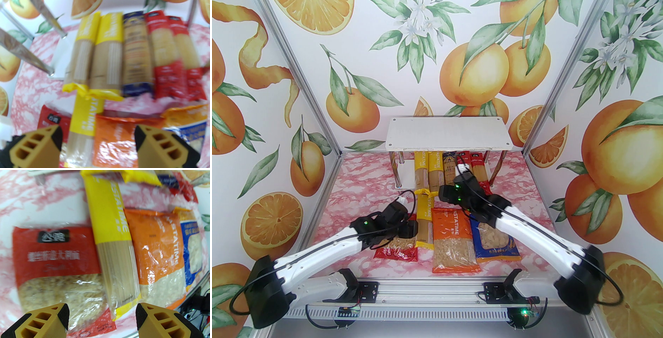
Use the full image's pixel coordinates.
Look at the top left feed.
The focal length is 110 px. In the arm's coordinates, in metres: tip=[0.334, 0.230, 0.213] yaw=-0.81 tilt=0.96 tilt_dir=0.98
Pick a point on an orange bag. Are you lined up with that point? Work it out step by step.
Orange bag: at (114, 141)
Going straight down, the gripper lands at: (121, 129)
Offset right in the image ≈ -0.016 m
Offset up in the image ≈ -0.029 m
Image right, in the arm's axes = (cos(yaw), sin(yaw)) = (cos(-0.81), sin(-0.81)) = (0.689, -0.724)
Image up, in the arm's axes = (-sin(yaw), cos(yaw)) = (0.724, 0.689)
Move = offset right × image right + offset up × image up = -0.016 × (0.689, -0.724) + (-0.029) × (0.724, 0.689) = (-0.032, -0.008) m
Goal = tip + move = (0.334, 0.230) + (-0.032, -0.008) = (0.302, 0.222) m
Length of the move = √((-0.032)² + (-0.008)²) = 0.033 m
Lined up (within 0.02 m)? 0.033 ≥ 0.02, so no
